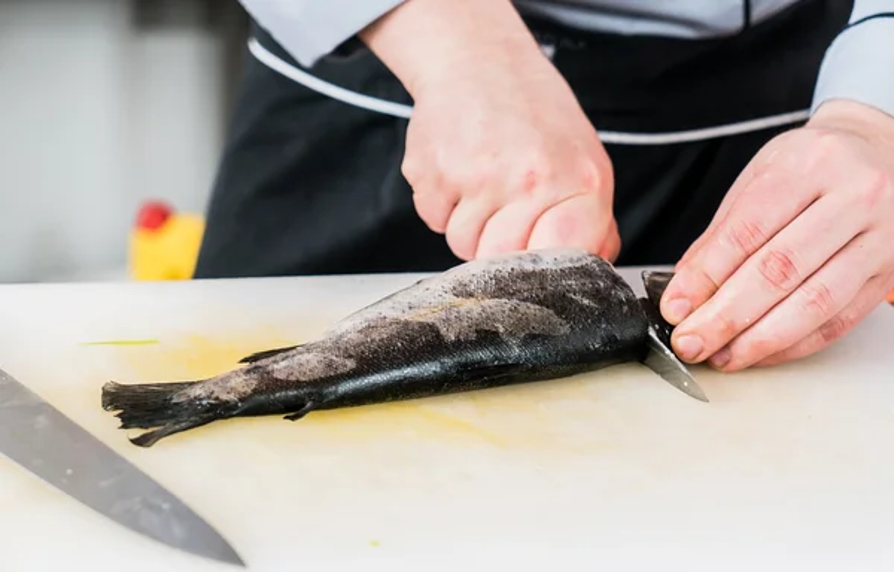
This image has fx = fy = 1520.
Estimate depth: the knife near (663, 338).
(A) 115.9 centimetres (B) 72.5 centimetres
B
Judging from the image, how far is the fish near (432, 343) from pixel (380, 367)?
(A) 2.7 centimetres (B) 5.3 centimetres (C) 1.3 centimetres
A
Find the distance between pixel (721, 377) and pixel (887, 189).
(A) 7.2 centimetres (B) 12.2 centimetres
B
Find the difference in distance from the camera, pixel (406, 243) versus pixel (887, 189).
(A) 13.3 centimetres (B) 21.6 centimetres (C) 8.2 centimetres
B
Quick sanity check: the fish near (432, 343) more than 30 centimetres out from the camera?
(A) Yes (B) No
A
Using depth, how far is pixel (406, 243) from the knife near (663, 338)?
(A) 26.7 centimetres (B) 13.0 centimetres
A
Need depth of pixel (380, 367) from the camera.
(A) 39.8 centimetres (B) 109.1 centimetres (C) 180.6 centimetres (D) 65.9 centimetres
D
